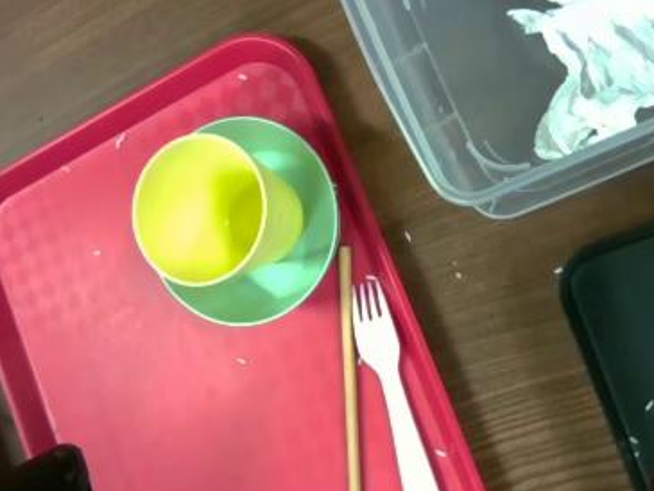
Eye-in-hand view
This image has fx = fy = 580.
Input: Tell me which of pixel (101, 70) and pixel (479, 350) sits nearer to the lens. Reply in plain English.
Output: Pixel (479, 350) sits closer.
Input: Tell me which of pixel (515, 382) and pixel (187, 95) sits nearer to the lens. Reply in plain English.
Output: Pixel (515, 382) sits closer.
Input: Tell me which of pixel (278, 355) and pixel (638, 445) sits nearer to the lens. Reply in plain English.
Output: Pixel (638, 445) sits closer.
Input: Check whether the distance from the camera to pixel (527, 38) exceeds 570 mm. (yes/no)
Output: no
Input: Estimate the distance that separates pixel (187, 95) and pixel (101, 70). In millimeters, please. Reply in plain English.
Output: 76 mm
Input: How far is pixel (515, 382) away from pixel (278, 355) (millimeters)? Reply in plain English.
Output: Close to 149 mm.
